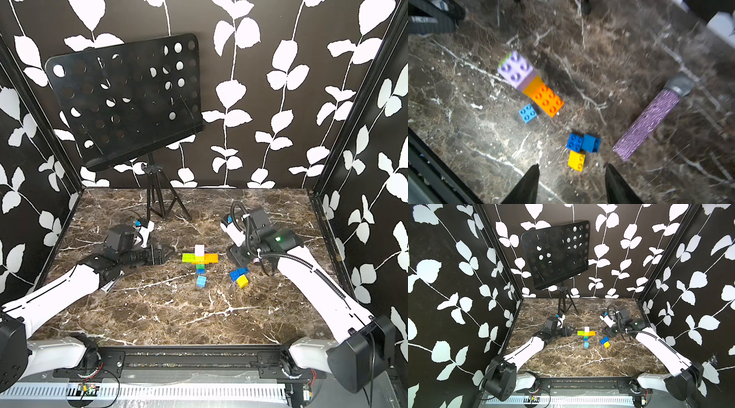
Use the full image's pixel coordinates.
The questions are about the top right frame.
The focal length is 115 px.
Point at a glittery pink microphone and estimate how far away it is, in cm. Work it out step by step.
Position in the image: (650, 120)
Opposite edges: (616, 153), (688, 76)
Size in the image = √((688 - 616)² + (153 - 76)²) = 105 px
Actual size ≈ 22.8 cm
Depth = focal length · actual size / size in the image = 115 · 22.8 / 105 = 25.0 cm
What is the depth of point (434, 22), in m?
0.126
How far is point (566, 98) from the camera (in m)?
0.294
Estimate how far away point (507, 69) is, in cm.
13.9
